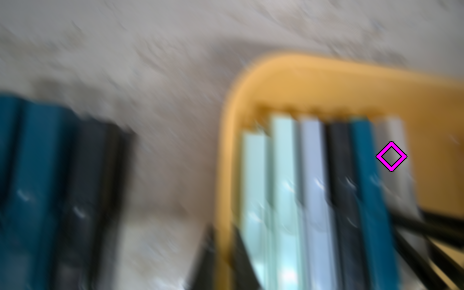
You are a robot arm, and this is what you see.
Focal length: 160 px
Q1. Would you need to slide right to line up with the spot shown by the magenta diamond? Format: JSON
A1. {"result": true}

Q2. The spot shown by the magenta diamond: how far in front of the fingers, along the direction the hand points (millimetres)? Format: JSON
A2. {"result_mm": 67}

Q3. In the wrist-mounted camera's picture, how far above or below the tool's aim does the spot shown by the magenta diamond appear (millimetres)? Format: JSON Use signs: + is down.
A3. {"down_mm": -8}

